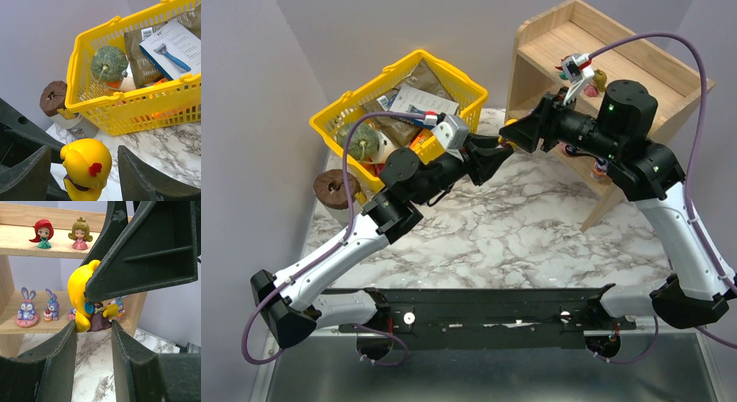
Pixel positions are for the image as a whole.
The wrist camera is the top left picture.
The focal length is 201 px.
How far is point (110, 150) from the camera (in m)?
0.686
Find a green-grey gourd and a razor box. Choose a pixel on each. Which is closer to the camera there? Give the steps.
Green-grey gourd: pixel (109, 63), depth: about 63.1 cm
Razor box: pixel (180, 48), depth: about 50.9 cm
Depths: 50.9 < 63.1
Answer: razor box
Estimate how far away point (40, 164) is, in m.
0.118
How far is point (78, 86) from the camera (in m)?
0.598
